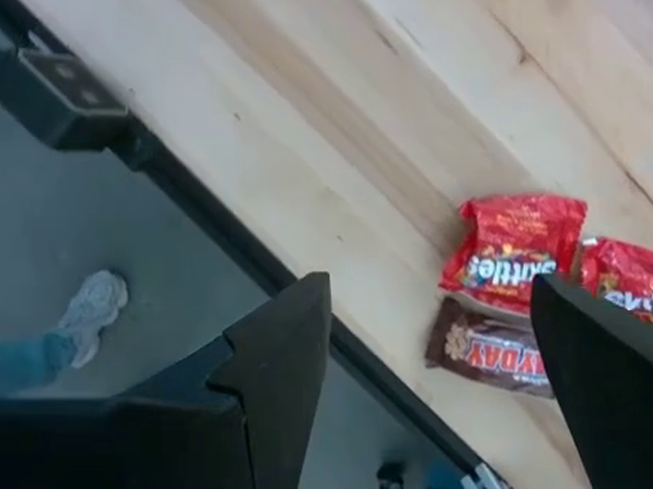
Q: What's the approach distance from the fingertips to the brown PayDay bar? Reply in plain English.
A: Around 0.129 meters to go.
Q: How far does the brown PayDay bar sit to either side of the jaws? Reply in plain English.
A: For the brown PayDay bar: 0.035 meters right.
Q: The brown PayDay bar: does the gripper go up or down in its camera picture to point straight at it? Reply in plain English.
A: Nudge it down.
